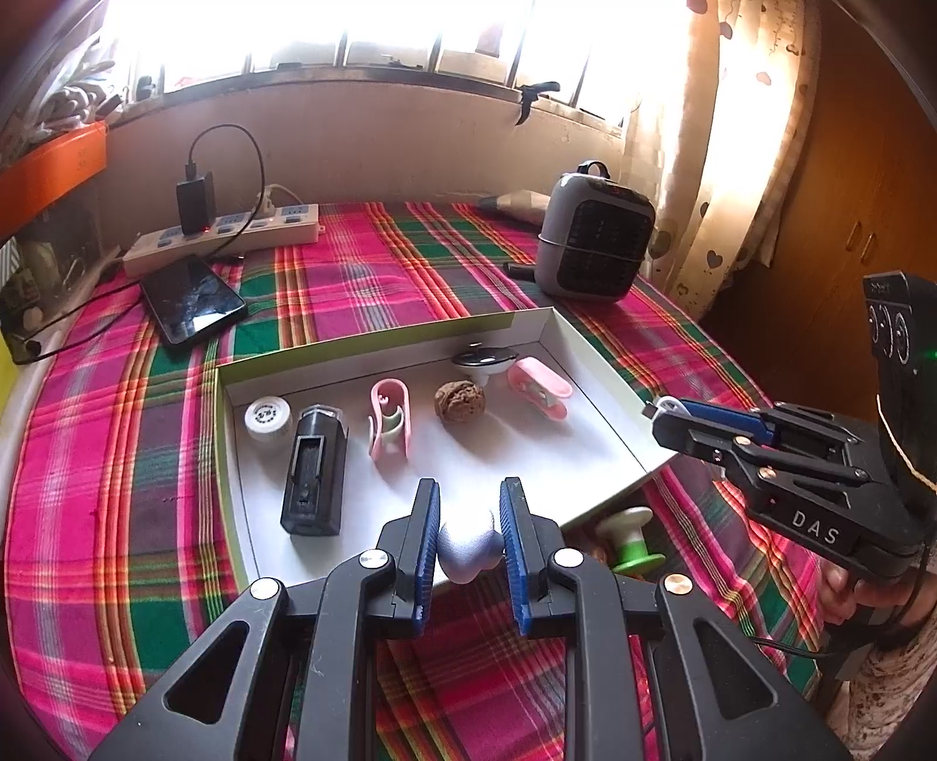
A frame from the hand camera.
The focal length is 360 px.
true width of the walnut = 2.9 centimetres.
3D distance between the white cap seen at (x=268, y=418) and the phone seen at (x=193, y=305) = 17.0 centimetres.
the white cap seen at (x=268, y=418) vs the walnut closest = The white cap.
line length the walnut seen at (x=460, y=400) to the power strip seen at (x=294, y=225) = 29.5 centimetres.
